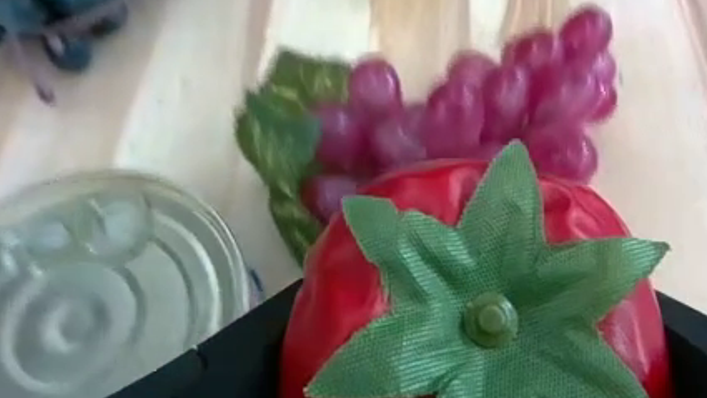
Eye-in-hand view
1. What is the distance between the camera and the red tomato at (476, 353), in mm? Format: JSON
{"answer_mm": 66}
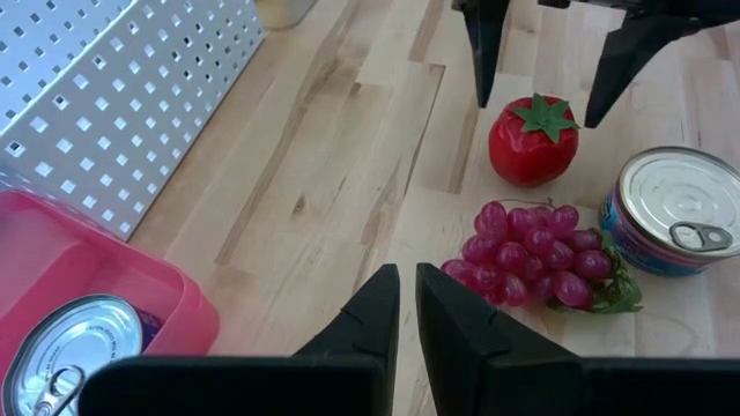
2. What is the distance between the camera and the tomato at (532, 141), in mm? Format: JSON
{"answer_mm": 264}
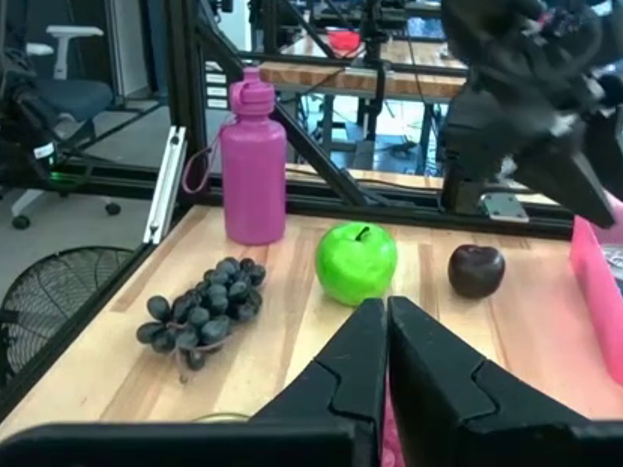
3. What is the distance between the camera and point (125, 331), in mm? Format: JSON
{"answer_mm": 444}
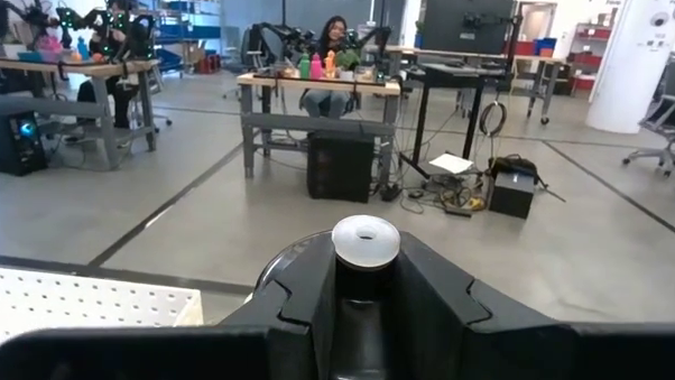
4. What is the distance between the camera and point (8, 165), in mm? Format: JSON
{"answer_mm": 2846}
